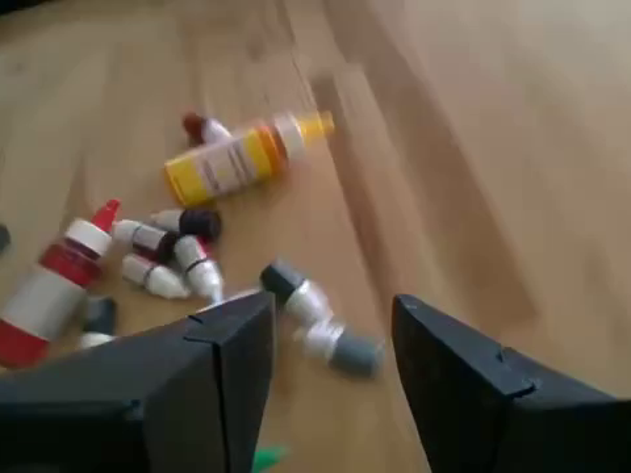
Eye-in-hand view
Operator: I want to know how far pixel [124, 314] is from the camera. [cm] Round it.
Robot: 27 cm
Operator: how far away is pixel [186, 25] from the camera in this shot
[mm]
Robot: 399 mm
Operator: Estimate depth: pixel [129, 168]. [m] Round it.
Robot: 0.33 m
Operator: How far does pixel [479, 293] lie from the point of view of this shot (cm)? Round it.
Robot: 25 cm
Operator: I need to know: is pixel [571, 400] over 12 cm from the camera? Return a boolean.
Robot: false
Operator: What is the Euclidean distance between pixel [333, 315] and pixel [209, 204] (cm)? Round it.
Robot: 12 cm
